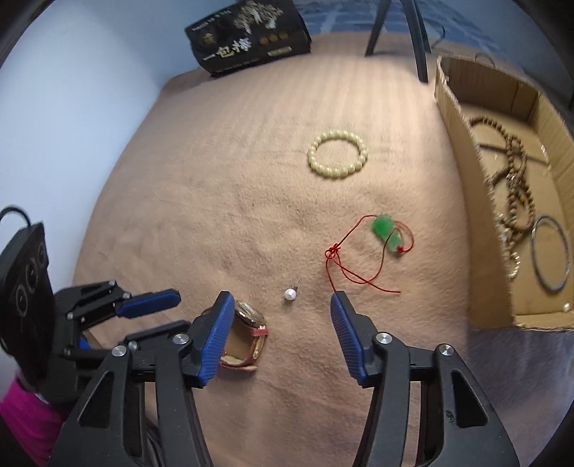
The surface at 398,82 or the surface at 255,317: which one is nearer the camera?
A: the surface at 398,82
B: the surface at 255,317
B
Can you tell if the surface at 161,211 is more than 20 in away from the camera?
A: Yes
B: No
B
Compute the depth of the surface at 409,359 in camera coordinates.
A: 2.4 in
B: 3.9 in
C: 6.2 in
A
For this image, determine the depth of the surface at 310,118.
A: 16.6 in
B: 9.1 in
B
